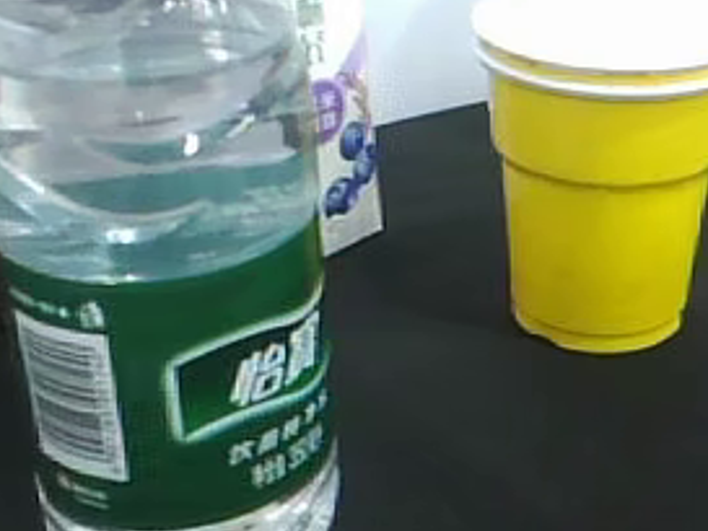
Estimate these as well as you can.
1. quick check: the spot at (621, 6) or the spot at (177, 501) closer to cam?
spot at (177, 501)
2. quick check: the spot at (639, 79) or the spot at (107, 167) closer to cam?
spot at (107, 167)
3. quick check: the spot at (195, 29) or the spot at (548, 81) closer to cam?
spot at (195, 29)
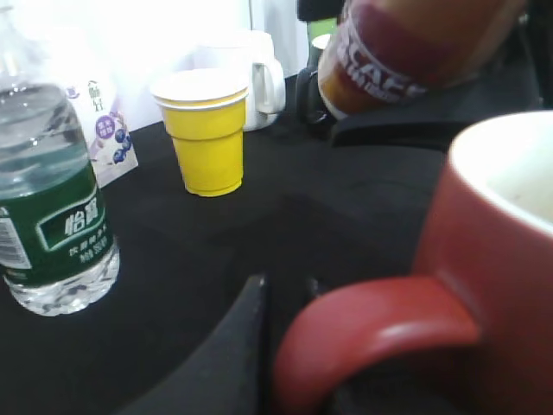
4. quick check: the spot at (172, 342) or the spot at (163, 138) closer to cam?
spot at (172, 342)
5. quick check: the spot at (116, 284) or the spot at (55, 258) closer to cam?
spot at (55, 258)
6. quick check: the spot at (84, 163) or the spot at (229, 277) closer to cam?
spot at (84, 163)
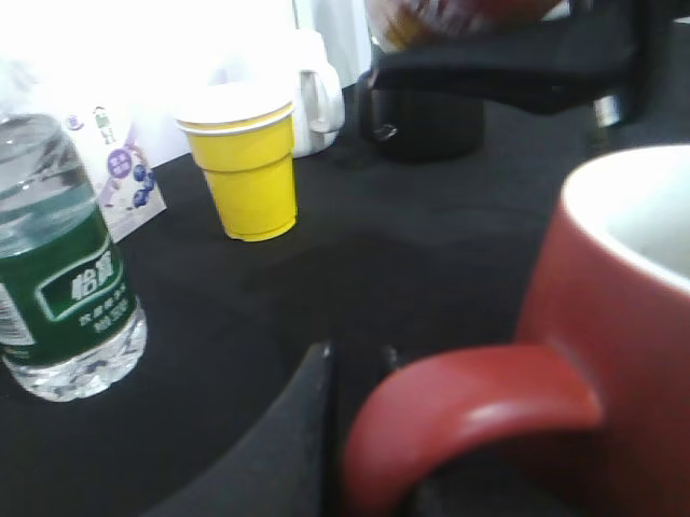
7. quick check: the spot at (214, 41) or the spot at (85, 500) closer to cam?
spot at (85, 500)
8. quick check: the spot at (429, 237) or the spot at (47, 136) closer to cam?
spot at (47, 136)
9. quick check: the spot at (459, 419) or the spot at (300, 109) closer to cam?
spot at (459, 419)
